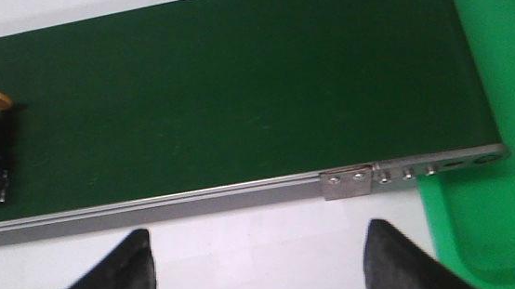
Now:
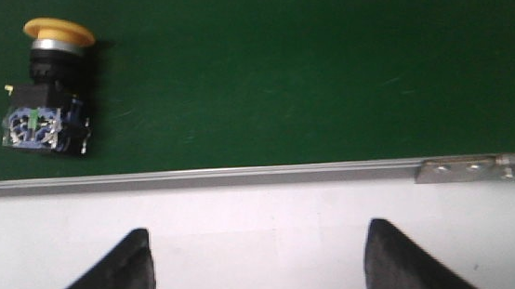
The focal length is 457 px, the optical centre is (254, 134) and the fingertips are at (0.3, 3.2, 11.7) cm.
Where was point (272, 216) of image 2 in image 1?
[209, 243]
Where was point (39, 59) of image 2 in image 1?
out of view
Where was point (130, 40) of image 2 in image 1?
[46, 101]
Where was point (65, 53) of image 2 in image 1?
out of view
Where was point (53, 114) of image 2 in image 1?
out of view
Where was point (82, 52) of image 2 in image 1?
[0, 114]
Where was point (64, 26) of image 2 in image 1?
out of view
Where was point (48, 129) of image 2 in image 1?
out of view
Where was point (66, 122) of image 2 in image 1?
out of view
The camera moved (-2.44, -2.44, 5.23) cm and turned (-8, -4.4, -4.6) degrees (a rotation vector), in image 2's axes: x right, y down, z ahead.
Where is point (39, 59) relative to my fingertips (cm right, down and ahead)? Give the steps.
Same point in image 1: out of view, so can't triangulate
Depth: about 26.8 cm
Right of the camera = (x - centre x) * depth / focal length = (39 - 254) * 26.8 / 457 = -12.6 cm
Down from the camera = (y - centre y) * depth / focal length = (59 - 134) * 26.8 / 457 = -4.4 cm
From the fingertips = (right, down, depth) - fingertips = (-12.6, -4.4, 26.8) - (0.3, 3.2, 11.7) = (-12.9, -7.6, 15.1) cm
If I closed now, would that point be between the fingertips? no
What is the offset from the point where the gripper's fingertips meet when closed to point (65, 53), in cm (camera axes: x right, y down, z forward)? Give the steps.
Same point in image 1: out of view, so can't triangulate
Depth: about 27.4 cm
Right of the camera = (x - centre x) * depth / focal length = (65 - 254) * 27.4 / 457 = -11.3 cm
Down from the camera = (y - centre y) * depth / focal length = (53 - 134) * 27.4 / 457 = -4.9 cm
From the fingertips = (right, down, depth) - fingertips = (-11.3, -4.9, 27.4) - (0.3, 3.2, 11.7) = (-11.6, -8.1, 15.7) cm
If I closed now, would that point be between the fingertips? no
